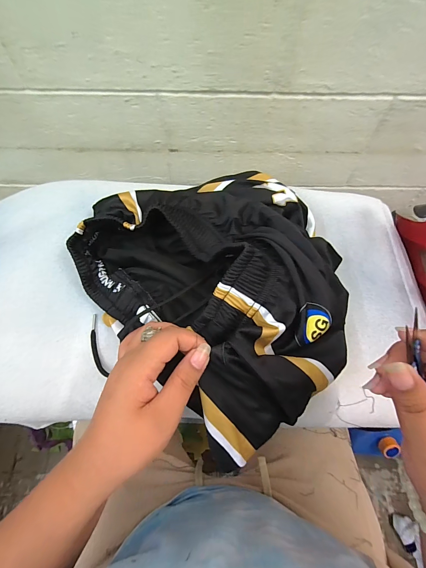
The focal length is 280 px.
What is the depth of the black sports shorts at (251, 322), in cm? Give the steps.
Endpoints: (116, 193), (294, 424)
Real size ≈ 31.9 cm
Apparent size = √((294 - 116)² + (424 - 193)²) = 292 px
Distance from the camera = focal length × real size / apparent size = 280 × 31.9 / 292 = 30.6 cm
